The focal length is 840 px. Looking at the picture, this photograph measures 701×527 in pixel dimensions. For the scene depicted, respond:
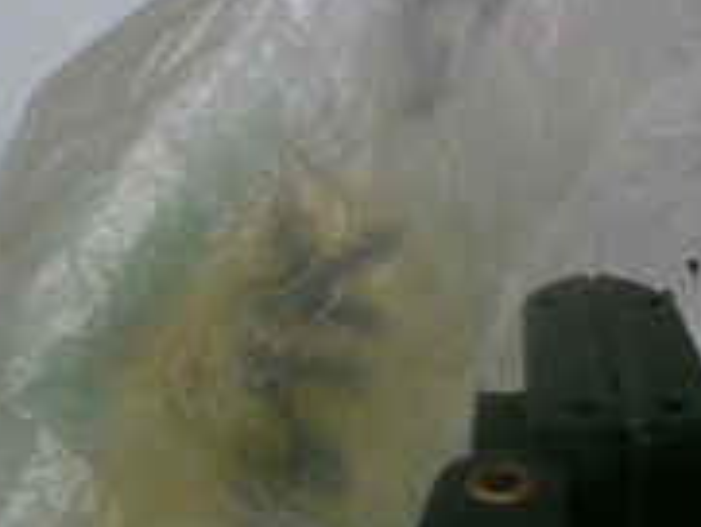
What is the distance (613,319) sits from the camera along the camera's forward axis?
0.10 m

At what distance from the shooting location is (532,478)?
0.232 feet

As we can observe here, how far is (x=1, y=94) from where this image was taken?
302mm

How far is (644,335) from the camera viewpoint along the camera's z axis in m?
0.09

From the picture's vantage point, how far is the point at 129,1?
31.9cm
